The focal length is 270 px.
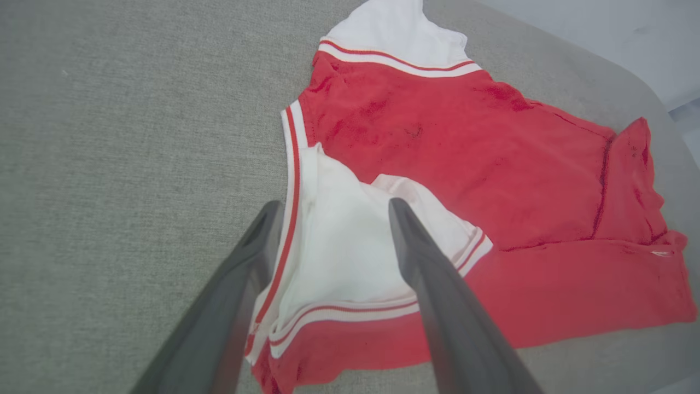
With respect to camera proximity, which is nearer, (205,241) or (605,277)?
(205,241)

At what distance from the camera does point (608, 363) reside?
0.227 metres

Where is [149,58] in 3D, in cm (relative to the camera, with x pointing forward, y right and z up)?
(18.1, -13.8, 9.0)

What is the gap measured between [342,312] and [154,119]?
0.547ft

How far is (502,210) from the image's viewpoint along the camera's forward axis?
0.223m

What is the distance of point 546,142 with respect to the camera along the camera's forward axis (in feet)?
0.892

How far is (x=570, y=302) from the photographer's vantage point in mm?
216

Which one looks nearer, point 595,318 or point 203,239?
point 203,239

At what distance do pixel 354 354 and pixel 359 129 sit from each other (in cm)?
14.8

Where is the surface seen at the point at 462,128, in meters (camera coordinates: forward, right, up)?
(0.240, 0.102, 0.053)

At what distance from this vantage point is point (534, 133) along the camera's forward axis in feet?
0.888

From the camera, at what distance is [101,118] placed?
6.25 inches

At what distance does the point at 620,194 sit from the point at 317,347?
35.9cm

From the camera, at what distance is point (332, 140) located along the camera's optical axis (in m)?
0.191

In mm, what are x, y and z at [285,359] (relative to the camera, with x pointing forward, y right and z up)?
(138, -33, -90)

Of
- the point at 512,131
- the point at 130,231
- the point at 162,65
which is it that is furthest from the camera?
the point at 512,131

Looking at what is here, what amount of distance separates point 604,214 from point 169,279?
37.4 centimetres

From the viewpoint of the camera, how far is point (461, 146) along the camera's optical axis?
0.759ft

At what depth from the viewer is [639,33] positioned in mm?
592

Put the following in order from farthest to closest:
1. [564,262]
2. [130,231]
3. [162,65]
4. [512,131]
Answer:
[512,131]
[564,262]
[162,65]
[130,231]

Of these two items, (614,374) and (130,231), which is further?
(614,374)

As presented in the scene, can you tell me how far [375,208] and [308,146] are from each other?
6.1 cm

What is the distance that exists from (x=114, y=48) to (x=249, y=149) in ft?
0.390
